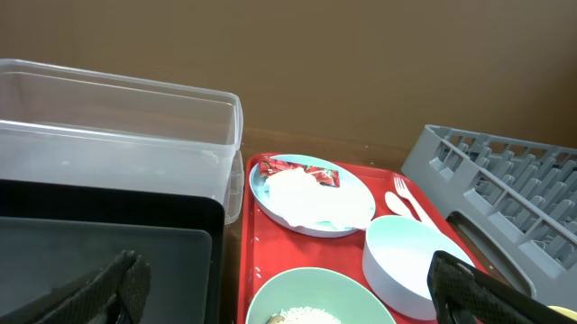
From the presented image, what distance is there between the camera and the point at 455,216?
17.67 inches

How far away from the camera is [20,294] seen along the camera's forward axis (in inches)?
9.01

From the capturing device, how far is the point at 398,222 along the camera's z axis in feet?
1.18

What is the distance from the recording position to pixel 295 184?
442 millimetres

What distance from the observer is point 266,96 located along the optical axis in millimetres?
597

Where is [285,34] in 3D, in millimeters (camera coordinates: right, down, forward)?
(-7, -239, 543)

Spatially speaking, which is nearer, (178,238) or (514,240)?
(178,238)

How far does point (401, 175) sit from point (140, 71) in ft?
1.70

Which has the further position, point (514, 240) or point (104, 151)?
point (514, 240)

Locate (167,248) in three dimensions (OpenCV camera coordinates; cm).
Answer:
(-12.5, 8.8, 29.9)

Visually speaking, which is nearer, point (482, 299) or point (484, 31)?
point (482, 299)

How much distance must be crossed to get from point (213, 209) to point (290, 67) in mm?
359

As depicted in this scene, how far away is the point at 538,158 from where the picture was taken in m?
0.64

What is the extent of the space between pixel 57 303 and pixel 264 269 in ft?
0.84

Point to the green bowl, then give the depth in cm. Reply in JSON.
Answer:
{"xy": [315, 297], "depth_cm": 25.9}

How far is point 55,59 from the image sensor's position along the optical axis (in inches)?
20.07

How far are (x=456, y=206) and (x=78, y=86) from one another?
0.58 meters

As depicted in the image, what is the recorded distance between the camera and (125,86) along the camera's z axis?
1.390 ft
